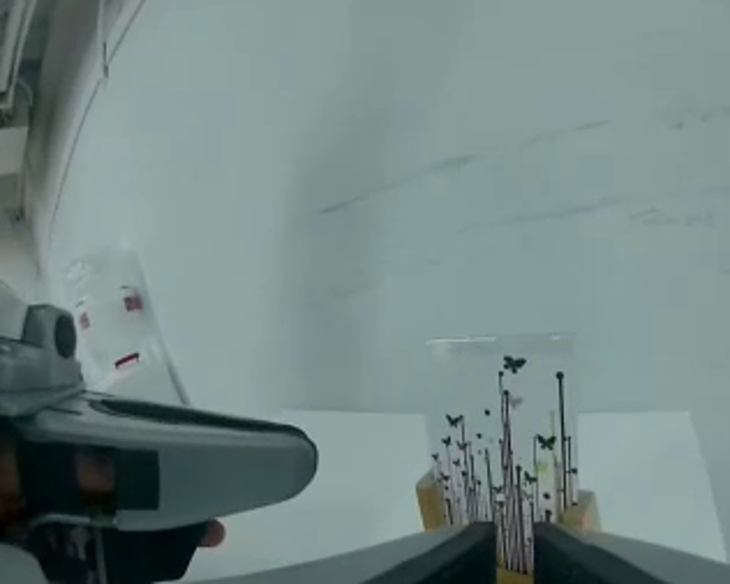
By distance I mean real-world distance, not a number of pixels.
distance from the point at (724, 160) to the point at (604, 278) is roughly 22.9 cm
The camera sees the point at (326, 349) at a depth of 80.6 cm.
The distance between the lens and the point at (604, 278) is 40.2 cm.
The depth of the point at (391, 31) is 54.8 cm.
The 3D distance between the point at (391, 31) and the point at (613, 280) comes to 54.2 cm.
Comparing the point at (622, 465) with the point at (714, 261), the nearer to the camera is the point at (622, 465).
